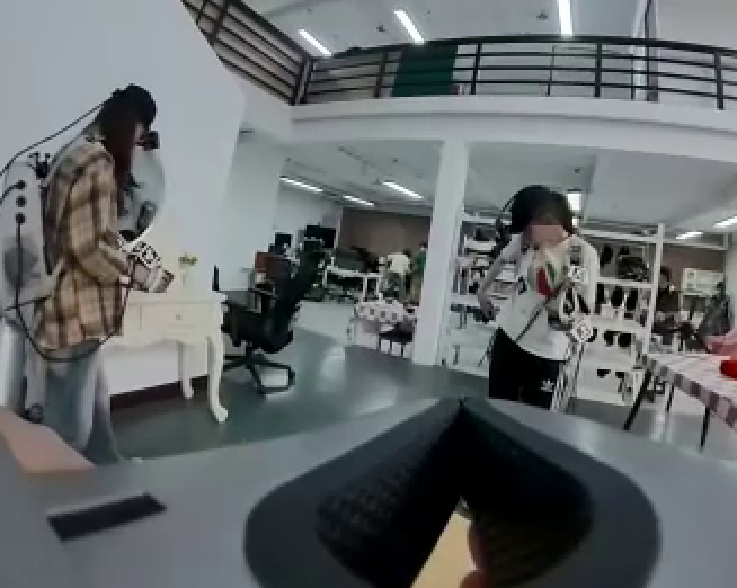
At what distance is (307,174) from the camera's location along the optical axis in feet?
22.917

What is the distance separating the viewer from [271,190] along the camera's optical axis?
601.2 cm

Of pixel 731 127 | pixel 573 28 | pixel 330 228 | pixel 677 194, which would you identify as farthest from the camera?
pixel 330 228

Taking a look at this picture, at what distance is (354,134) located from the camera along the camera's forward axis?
3.856 metres

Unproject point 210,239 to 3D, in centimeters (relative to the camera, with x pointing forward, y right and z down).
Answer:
(234.0, -108.9, -34.0)

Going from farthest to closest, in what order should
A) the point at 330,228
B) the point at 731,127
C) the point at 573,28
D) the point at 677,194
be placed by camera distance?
the point at 330,228 > the point at 573,28 > the point at 677,194 > the point at 731,127

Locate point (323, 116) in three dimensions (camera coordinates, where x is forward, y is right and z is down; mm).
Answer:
(4050, -662, -2214)

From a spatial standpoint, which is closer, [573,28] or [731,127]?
[731,127]

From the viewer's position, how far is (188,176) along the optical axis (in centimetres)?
206.6

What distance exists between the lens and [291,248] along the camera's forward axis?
7853 millimetres

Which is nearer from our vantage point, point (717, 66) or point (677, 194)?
point (717, 66)

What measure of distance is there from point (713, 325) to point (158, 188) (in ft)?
27.007

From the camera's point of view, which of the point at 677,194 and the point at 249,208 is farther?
the point at 249,208

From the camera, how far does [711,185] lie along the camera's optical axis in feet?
7.704

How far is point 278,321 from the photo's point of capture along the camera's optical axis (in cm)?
252.8

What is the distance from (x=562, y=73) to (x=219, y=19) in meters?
3.982

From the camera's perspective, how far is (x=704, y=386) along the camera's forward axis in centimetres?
105.5

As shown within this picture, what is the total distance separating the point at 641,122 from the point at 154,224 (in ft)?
12.407

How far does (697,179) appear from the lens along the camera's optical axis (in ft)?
7.504

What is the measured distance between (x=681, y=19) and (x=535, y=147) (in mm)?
2378

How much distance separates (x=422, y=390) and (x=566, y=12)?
591.7cm

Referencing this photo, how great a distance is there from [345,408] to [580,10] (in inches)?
248.36

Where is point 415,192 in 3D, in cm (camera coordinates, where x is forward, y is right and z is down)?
(651.2, 88.6, -200.3)
